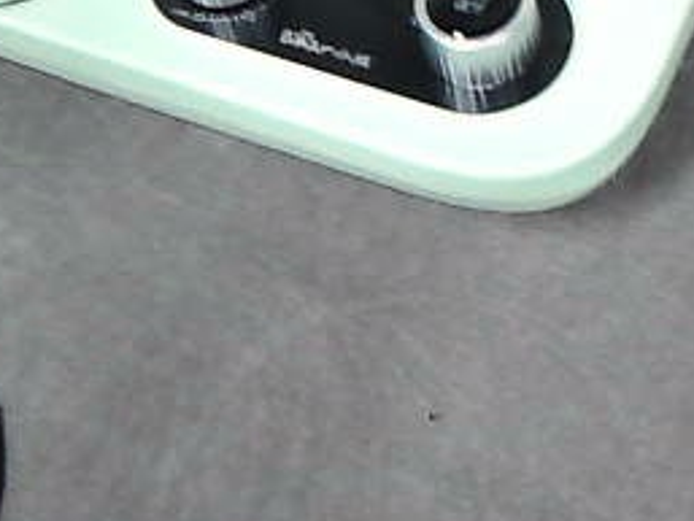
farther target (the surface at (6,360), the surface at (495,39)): The surface at (6,360).
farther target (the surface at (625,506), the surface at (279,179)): The surface at (279,179).
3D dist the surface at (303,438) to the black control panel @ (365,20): 123 millimetres.
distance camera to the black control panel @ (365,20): 347 millimetres.
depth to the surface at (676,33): 329 millimetres.
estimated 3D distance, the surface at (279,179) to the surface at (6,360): 102 millimetres.
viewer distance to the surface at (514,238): 371 millimetres.
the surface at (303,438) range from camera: 358 millimetres.
